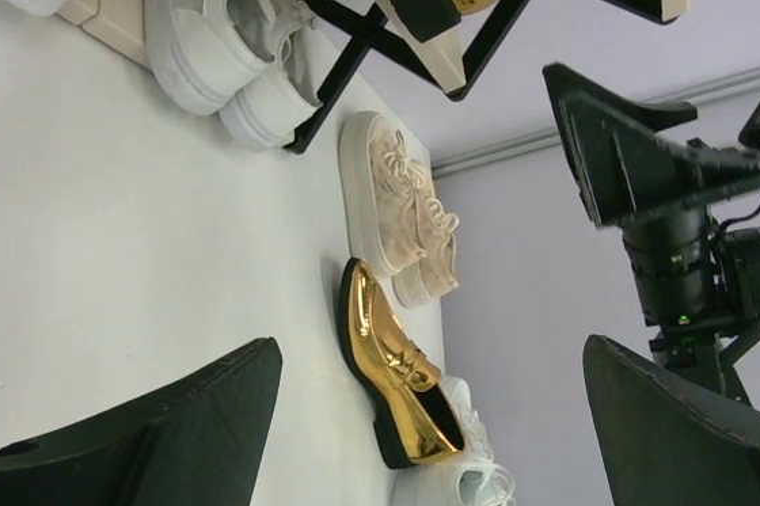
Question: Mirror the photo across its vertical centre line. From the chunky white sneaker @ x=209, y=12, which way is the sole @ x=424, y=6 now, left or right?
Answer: left

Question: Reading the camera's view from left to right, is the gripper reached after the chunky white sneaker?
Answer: yes

